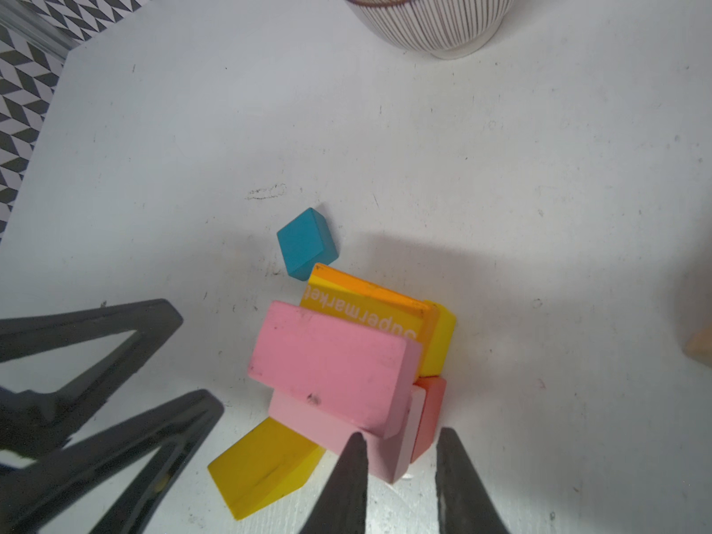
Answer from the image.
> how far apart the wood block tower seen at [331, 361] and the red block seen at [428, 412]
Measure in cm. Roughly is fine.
It comes to 5 cm.
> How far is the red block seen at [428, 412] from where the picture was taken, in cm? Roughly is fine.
Estimated at 12 cm.
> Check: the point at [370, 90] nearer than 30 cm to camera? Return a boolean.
true
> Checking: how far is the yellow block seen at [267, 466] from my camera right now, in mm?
Roughly 138 mm.
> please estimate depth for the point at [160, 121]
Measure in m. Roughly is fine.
The depth is 0.34 m.
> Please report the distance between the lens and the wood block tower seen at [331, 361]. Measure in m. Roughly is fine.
0.10 m.
